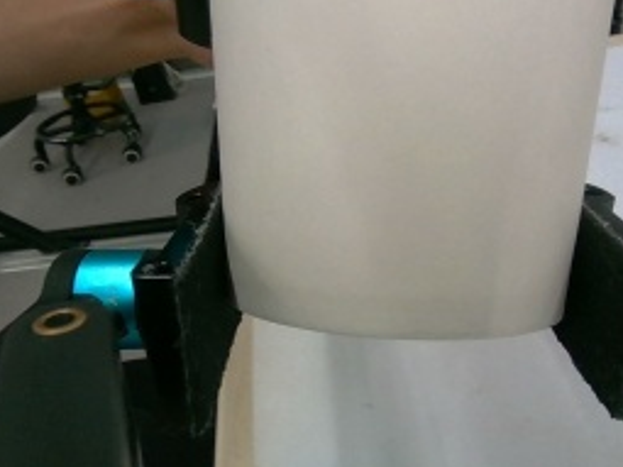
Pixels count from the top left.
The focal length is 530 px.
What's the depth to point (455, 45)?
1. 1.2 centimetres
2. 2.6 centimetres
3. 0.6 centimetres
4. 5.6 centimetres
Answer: 4
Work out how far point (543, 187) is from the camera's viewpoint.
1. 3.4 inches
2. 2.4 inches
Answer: 2
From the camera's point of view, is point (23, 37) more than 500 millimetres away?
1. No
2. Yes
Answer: 1
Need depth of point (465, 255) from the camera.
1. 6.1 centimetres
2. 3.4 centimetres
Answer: 1
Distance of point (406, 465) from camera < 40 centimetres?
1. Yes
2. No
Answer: 1
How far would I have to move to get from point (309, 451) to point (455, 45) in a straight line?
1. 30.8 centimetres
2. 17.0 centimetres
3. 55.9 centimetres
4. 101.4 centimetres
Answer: 2
